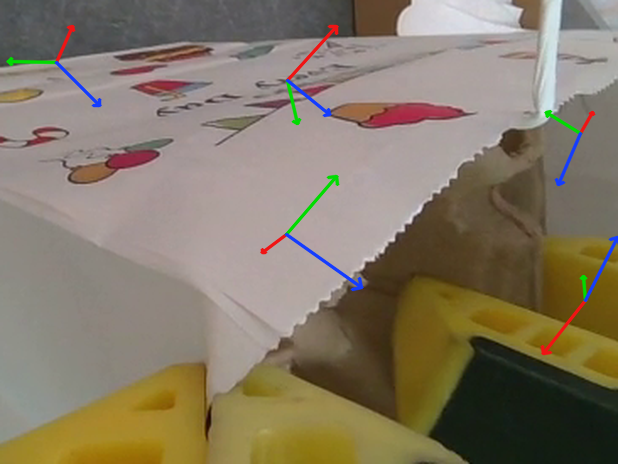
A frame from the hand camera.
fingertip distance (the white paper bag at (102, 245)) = 28 millimetres
